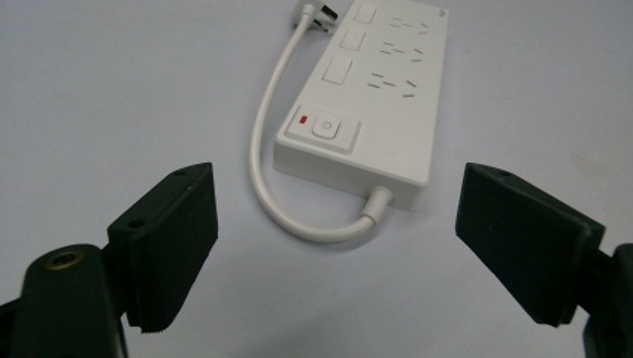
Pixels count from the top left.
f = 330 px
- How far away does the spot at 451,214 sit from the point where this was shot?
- I'd say 18.6 centimetres.
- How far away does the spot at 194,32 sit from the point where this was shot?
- I'd say 27.6 centimetres.
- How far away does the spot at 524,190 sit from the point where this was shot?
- I'd say 8.2 centimetres.
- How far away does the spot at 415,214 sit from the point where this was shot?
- I'd say 18.4 centimetres.
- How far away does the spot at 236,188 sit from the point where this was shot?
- I'd say 18.3 centimetres.
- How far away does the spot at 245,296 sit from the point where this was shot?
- I'd say 14.8 centimetres.
